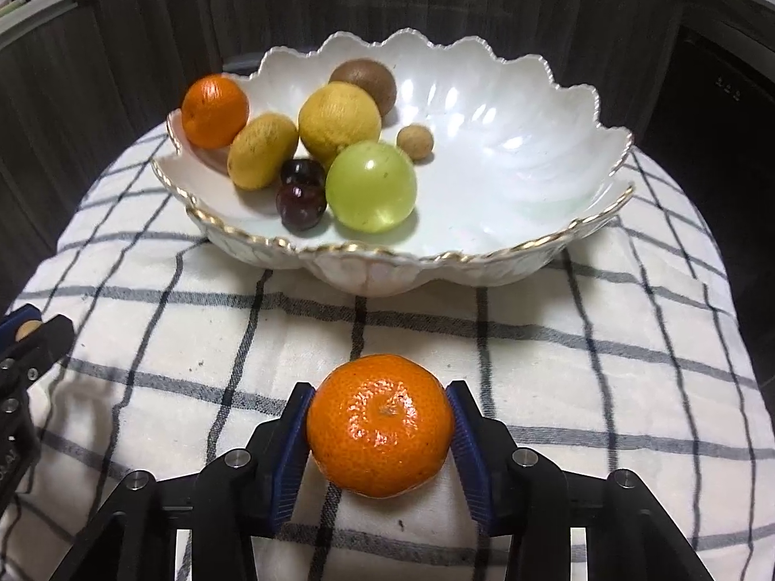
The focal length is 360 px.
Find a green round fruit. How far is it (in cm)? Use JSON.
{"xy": [372, 178], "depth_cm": 16.4}
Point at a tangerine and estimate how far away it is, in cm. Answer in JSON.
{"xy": [381, 417], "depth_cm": 9.1}
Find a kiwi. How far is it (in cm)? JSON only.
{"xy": [369, 74], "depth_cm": 23.2}
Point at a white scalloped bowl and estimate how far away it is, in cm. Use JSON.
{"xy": [522, 175], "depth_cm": 22.2}
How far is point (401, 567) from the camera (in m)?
0.105
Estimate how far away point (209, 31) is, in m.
0.573
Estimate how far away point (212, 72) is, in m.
0.666
